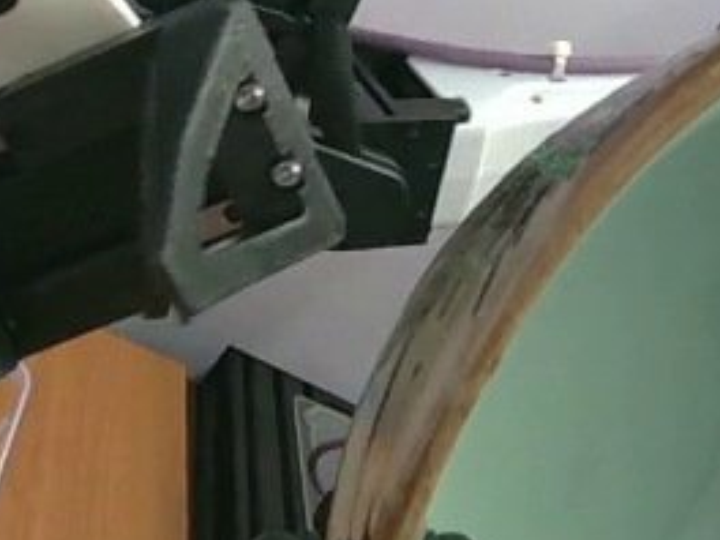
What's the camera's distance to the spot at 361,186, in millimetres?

368 mm.

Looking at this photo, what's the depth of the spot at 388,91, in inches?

15.9 in.

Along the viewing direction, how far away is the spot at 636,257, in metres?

0.121 m.

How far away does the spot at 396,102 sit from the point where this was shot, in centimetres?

38.6 cm.

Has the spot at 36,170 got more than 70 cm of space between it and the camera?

Nope.

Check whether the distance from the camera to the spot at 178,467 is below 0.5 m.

Nope.

